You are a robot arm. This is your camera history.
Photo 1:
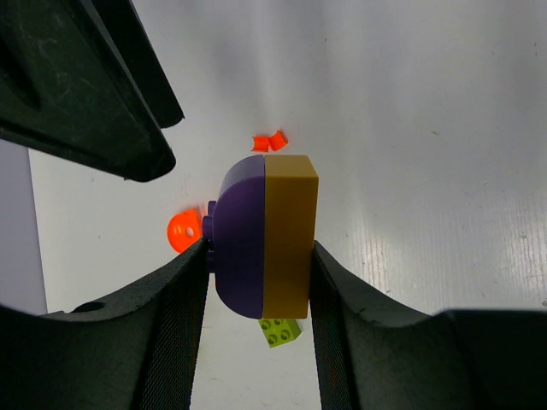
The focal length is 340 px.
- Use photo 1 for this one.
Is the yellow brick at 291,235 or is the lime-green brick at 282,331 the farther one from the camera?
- The lime-green brick.
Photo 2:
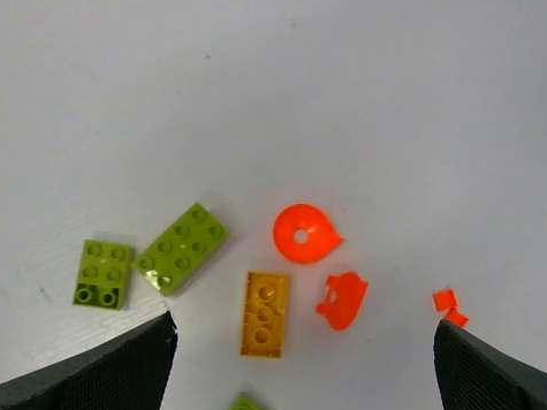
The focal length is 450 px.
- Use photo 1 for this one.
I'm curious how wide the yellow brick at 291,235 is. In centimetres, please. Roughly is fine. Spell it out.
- Two centimetres.
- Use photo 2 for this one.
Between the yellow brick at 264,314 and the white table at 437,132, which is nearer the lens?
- The yellow brick.
